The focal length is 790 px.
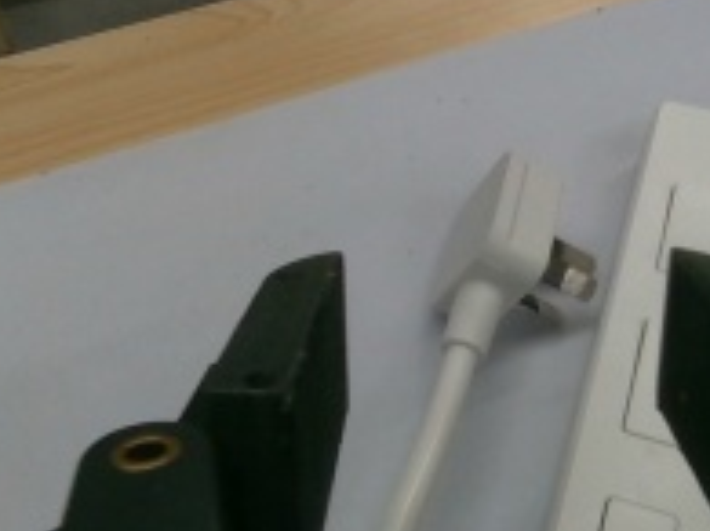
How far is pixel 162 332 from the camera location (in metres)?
0.212

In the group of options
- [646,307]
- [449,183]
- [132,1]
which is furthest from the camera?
[132,1]

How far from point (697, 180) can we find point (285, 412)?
0.160 metres

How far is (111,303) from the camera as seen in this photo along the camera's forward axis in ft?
0.719

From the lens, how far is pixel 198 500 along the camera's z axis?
0.212ft

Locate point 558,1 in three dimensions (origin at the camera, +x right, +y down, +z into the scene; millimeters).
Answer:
(86, -111, 326)

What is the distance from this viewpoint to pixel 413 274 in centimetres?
21.8

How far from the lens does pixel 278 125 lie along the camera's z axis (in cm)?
25.8

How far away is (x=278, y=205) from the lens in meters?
0.237

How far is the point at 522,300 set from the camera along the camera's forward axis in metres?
0.199

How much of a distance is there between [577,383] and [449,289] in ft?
0.133

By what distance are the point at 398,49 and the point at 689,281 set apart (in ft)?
0.782

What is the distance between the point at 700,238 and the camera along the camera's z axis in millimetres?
186

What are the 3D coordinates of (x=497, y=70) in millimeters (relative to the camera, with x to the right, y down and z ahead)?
(49, -66, 267)

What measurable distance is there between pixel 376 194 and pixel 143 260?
0.069 m

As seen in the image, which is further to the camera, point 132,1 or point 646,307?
point 132,1

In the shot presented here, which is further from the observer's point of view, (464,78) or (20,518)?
(464,78)

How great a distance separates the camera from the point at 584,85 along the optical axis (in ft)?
0.853

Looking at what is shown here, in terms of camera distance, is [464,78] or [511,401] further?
[464,78]

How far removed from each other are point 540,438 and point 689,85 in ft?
0.464

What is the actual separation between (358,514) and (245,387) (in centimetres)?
11.2

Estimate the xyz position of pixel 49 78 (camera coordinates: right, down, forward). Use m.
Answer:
(-0.116, -0.072, 0.313)

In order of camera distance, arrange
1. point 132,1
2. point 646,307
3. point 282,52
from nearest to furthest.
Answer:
point 646,307, point 282,52, point 132,1
